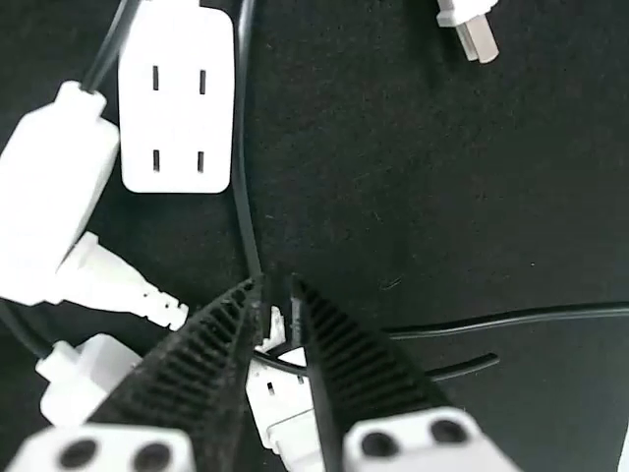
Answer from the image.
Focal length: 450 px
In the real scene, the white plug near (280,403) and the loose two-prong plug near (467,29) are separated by 15.3 centimetres, point to point.
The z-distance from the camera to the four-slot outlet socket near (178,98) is 12.3 centimetres.
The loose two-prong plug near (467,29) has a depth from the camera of 15.1 centimetres.
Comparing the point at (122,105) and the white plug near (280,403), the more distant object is the white plug near (280,403).
